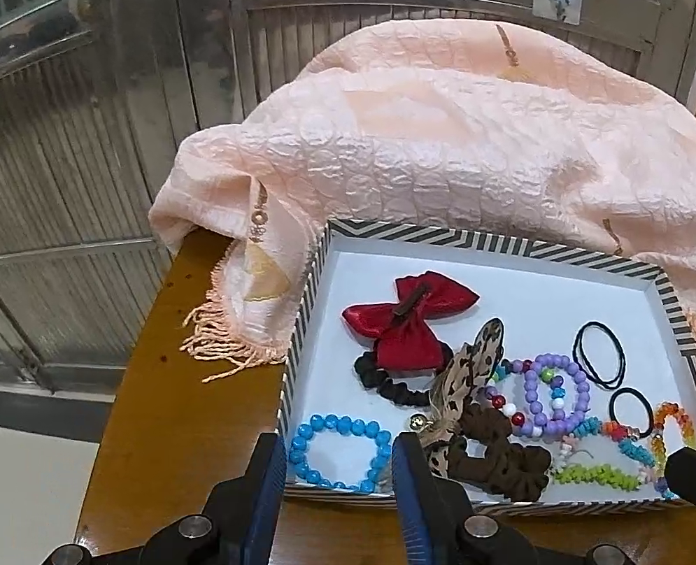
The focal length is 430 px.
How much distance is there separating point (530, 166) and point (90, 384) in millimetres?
1327

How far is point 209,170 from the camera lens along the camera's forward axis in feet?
1.053

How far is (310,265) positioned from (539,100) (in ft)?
1.032

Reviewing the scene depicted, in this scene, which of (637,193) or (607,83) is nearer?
(637,193)

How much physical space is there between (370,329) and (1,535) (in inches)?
54.21

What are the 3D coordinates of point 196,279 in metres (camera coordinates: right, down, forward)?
(-0.141, -0.005, 0.386)

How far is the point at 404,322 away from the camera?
0.997 ft

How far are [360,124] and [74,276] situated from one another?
0.833 metres

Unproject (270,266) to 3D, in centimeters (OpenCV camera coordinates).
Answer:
(-5.7, -1.3, 31.5)

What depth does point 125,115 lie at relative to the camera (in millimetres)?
602

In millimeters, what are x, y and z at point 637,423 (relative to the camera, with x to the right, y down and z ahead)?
(228, 102, 267)

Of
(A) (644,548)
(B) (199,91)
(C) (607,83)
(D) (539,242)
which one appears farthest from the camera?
(B) (199,91)

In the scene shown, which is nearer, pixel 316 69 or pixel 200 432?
pixel 200 432

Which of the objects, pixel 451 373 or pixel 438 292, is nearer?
pixel 451 373

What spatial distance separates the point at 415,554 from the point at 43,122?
0.838 meters

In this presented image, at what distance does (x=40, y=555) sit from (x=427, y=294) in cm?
128.5

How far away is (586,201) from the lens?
0.362 metres

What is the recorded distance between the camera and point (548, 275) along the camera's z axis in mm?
371

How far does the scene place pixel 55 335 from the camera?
1007 millimetres

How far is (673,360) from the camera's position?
300 millimetres

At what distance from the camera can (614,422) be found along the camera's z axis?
25.9 centimetres

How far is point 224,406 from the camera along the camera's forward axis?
11.35 inches

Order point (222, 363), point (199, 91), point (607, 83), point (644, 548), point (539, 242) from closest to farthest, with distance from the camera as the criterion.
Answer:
point (644, 548), point (222, 363), point (539, 242), point (607, 83), point (199, 91)
